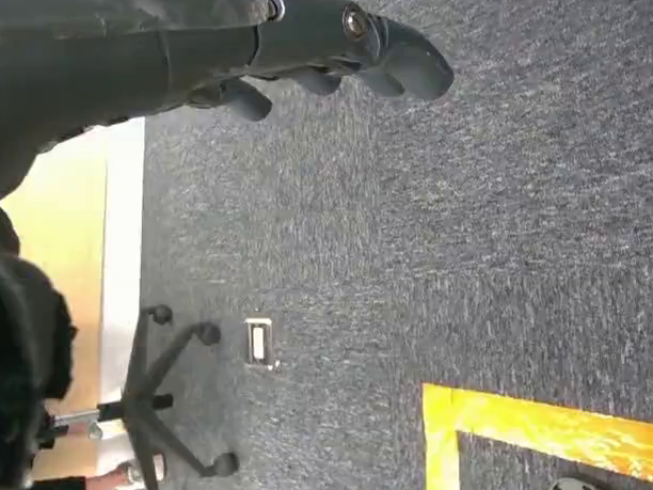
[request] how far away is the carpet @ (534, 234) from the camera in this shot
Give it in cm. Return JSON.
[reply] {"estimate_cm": 55.4}
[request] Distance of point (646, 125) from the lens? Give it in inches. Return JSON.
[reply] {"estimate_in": 18.6}
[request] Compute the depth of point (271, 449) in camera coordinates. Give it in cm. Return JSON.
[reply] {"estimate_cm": 92.1}
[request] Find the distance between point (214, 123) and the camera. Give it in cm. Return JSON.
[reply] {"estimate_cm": 123.5}
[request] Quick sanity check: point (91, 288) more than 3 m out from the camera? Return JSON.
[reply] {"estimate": false}
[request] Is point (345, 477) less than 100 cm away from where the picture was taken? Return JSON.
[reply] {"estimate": true}
